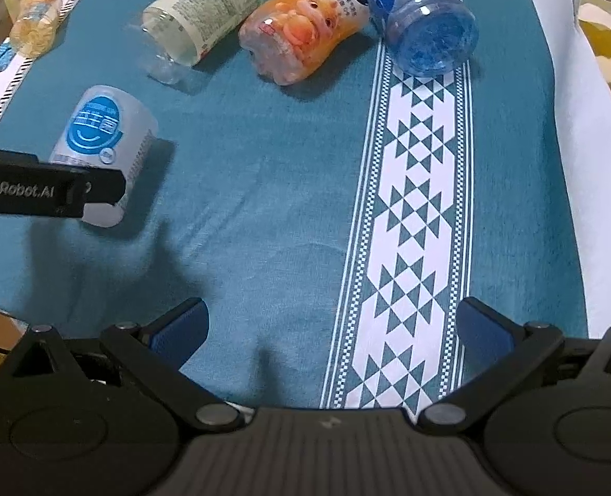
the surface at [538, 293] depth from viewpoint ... 19 cm
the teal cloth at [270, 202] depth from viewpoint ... 23 cm
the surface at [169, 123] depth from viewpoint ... 27 cm
